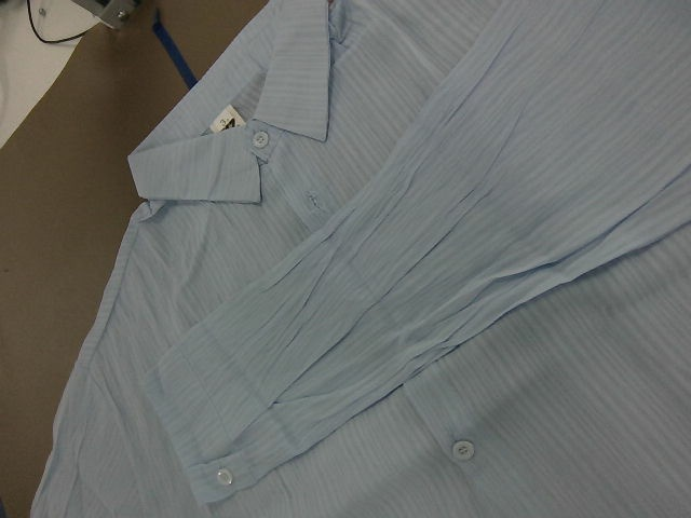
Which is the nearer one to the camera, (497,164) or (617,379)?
(617,379)

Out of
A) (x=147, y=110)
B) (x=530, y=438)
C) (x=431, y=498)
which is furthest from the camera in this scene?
(x=147, y=110)

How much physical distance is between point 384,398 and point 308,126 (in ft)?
0.645

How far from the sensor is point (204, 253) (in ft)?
1.286

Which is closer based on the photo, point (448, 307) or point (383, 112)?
point (448, 307)

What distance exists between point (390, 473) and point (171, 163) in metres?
0.290

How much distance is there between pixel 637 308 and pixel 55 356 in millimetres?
467

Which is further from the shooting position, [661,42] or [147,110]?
[147,110]

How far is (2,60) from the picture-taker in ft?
2.329

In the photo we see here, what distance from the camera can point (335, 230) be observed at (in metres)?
0.344

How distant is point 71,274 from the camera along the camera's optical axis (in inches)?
17.93

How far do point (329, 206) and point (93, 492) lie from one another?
1.047 ft

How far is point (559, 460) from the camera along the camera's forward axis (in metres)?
0.274

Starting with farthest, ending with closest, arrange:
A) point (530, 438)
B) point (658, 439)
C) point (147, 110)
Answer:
point (147, 110)
point (530, 438)
point (658, 439)

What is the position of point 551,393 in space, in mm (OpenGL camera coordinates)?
(114, -76, -278)

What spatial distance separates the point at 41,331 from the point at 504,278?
420 millimetres

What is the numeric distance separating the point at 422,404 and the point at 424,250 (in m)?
0.095

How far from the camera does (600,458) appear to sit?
0.266 m

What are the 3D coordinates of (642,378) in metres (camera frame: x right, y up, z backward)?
(0.155, -0.063, -0.261)

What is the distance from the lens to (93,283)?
44.3cm

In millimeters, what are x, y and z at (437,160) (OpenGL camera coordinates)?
(58, 62, -318)

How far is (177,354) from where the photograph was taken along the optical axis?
392mm

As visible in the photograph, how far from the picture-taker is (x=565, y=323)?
279 mm
